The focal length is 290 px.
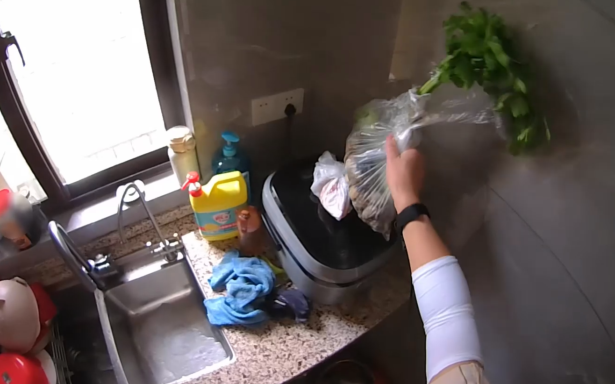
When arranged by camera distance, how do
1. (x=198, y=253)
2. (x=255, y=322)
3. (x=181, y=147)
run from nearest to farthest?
(x=255, y=322)
(x=181, y=147)
(x=198, y=253)

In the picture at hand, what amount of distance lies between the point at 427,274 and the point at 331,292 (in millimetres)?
322

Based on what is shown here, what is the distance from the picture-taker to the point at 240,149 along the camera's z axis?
2.645 ft

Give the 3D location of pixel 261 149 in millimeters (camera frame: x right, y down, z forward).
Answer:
(-133, -124, 821)

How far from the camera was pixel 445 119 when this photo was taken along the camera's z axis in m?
0.436

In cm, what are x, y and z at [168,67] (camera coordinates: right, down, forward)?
(-35.5, -33.1, 64.1)

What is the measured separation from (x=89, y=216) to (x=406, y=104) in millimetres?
883

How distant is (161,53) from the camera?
609 millimetres

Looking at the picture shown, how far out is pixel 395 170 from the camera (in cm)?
47.1

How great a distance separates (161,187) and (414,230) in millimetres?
713

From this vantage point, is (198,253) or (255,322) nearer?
(255,322)

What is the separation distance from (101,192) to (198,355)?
0.611 metres

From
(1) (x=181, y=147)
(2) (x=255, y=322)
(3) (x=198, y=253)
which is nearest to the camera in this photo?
(2) (x=255, y=322)

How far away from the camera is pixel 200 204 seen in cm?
68.9

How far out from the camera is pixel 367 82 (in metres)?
0.963

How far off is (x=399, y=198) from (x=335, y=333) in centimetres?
40.9

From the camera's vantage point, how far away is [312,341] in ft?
2.098

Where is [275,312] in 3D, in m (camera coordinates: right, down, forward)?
(-0.072, 0.297, 0.664)

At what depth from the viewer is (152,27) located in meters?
0.558

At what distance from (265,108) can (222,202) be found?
30.0 centimetres

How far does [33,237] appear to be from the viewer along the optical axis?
553 millimetres
